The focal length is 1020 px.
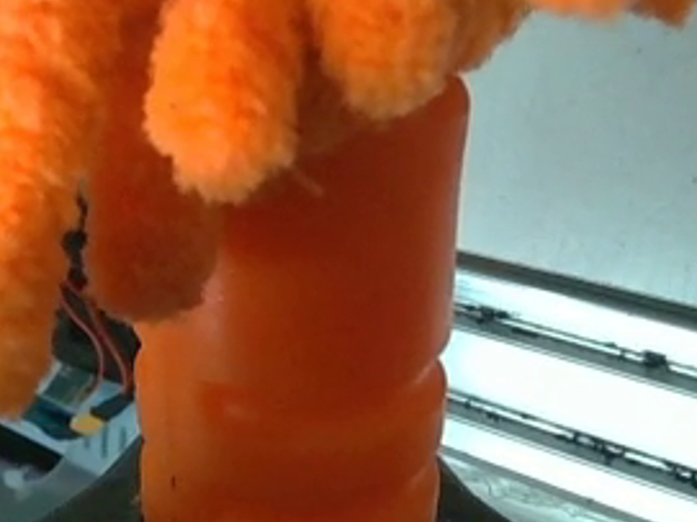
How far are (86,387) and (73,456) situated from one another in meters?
0.048

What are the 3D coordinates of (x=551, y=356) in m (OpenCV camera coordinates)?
(0.061, 0.029, 0.311)

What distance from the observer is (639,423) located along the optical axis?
11.71 inches

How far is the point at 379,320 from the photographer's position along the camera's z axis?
0.249 feet

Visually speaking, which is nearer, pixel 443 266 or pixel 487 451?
pixel 443 266

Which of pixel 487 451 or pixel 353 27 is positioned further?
pixel 487 451

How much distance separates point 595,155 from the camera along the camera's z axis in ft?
0.978

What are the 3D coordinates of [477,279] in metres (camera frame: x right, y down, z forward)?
(0.040, 0.006, 0.323)

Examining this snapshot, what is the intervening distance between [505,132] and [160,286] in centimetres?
25.8

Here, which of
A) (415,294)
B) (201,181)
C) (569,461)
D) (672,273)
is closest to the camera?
(201,181)

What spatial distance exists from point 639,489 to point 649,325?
0.159ft

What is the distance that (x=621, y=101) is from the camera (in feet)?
0.960

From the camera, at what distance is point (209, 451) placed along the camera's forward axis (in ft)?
0.253

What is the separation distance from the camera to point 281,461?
0.076 meters

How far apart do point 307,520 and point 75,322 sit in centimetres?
34.9

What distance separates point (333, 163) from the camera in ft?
0.230

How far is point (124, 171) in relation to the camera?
0.212 ft

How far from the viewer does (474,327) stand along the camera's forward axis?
32.5 centimetres

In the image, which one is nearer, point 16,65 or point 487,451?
point 16,65

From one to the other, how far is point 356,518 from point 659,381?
234 mm

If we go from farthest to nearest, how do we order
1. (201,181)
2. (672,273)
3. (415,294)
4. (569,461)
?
(569,461) → (672,273) → (415,294) → (201,181)

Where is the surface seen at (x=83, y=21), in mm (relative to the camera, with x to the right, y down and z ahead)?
(-16, -14, 61)
